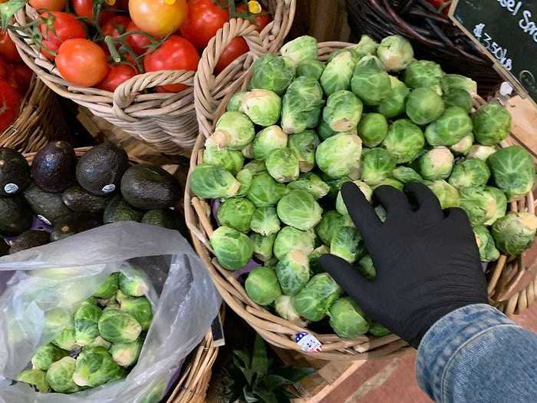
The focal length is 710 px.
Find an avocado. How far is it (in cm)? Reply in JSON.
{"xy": [149, 187], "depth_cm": 94.6}
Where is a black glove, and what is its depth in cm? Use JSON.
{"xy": [411, 260], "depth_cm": 74.4}
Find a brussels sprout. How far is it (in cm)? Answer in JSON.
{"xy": [301, 105], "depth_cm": 80.6}
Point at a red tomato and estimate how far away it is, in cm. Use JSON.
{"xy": [172, 59], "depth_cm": 94.0}
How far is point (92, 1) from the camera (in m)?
1.001
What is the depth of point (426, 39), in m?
0.864
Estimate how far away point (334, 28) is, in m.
1.198
